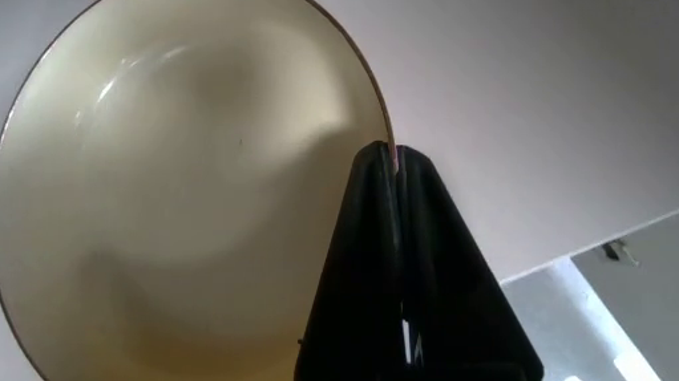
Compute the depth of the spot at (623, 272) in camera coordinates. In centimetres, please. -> In camera coordinates, the spot at (623, 272) has a depth of 35.8 cm.
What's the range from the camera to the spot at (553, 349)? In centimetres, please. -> In camera coordinates, the spot at (553, 349) has a depth of 54.6 cm.
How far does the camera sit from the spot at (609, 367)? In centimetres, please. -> The image puts the spot at (609, 367) at a depth of 53.1 cm.
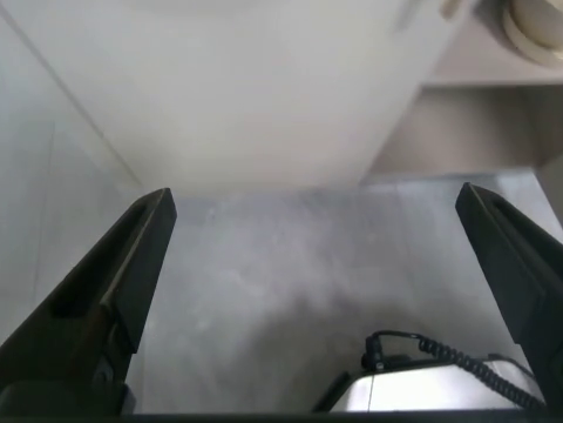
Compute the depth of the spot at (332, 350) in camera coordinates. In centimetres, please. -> In camera coordinates, the spot at (332, 350) has a depth of 76.0 cm.
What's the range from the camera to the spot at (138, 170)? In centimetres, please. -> In camera coordinates, the spot at (138, 170) has a depth of 60.9 cm.
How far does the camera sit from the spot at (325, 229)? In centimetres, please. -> The image puts the spot at (325, 229) at a depth of 84.3 cm.
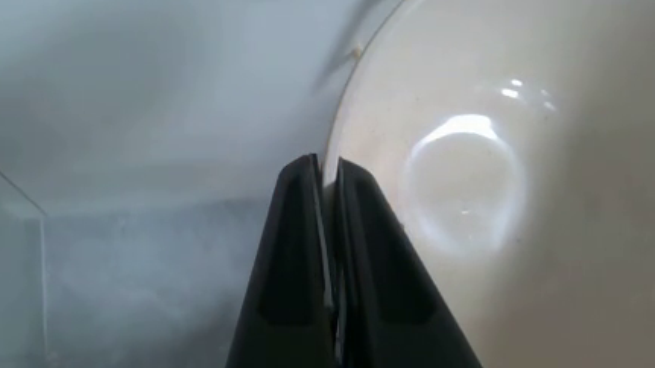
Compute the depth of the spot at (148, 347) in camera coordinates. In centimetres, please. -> In camera coordinates, the spot at (148, 347) has a depth of 81.8 cm.
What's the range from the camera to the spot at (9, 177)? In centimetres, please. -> In camera coordinates, the spot at (9, 177) has a depth of 54.5 cm.
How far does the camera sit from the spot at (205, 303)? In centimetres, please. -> The image puts the spot at (205, 303) at a depth of 86.8 cm.
